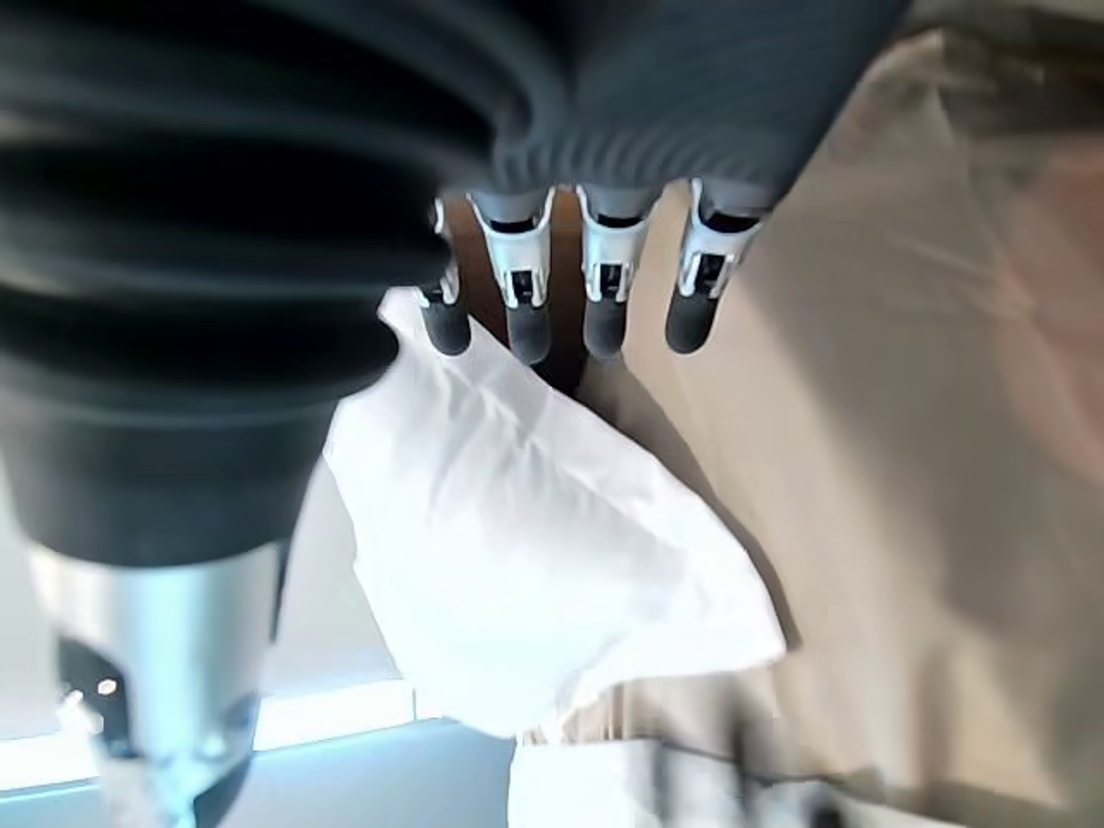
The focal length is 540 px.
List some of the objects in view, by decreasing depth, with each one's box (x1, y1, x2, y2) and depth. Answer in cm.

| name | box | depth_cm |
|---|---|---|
| white pillow | [326, 292, 785, 737] | 47.1 |
| beige bed sheet | [566, 34, 1104, 828] | 29.9 |

